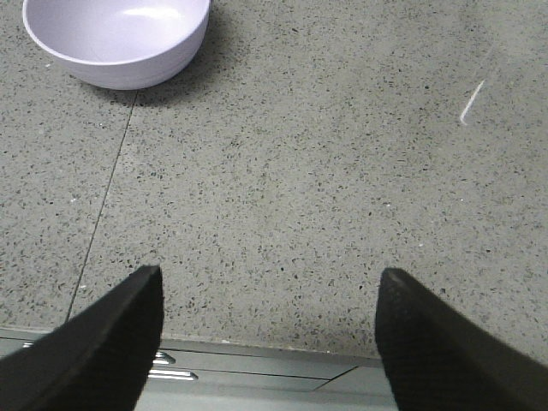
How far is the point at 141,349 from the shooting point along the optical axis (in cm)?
9.4

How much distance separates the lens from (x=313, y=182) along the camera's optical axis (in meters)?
0.31

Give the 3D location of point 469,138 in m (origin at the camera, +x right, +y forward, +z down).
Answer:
(0.154, 0.336, -0.043)

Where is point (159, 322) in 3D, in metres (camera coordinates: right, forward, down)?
(-0.028, 0.105, 0.032)

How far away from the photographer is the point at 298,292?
273 millimetres

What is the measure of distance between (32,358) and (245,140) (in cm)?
26.6

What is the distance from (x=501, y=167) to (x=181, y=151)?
0.24 metres

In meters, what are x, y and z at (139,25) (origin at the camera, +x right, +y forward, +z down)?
(-0.114, 0.364, -0.143)

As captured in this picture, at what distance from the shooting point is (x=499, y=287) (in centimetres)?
27.9

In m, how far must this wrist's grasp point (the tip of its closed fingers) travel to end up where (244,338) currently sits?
0.15

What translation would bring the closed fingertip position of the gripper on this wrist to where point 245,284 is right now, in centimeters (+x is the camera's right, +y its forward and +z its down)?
(-1.8, 15.4, 2.9)

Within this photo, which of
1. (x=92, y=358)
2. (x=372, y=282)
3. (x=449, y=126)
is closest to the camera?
(x=92, y=358)

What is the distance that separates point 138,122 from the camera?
1.090ft

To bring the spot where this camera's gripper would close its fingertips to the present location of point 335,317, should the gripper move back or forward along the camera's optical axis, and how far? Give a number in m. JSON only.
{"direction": "forward", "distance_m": 0.146}

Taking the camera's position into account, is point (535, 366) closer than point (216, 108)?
Yes

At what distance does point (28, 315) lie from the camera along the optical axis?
10.30 inches

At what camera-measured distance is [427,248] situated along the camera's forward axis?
290 mm

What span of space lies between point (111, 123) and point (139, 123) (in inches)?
0.84

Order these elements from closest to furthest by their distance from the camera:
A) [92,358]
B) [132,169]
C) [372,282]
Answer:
[92,358] < [372,282] < [132,169]

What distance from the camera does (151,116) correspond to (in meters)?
0.34

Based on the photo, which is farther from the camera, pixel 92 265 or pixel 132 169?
pixel 132 169

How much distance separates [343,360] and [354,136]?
0.16 meters

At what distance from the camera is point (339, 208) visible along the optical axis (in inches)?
11.91

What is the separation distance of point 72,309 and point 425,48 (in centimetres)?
34.9

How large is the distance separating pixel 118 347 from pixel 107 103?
296 millimetres

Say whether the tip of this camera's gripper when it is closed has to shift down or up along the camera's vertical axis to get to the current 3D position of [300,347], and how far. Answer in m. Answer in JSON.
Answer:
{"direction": "down", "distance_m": 0.063}
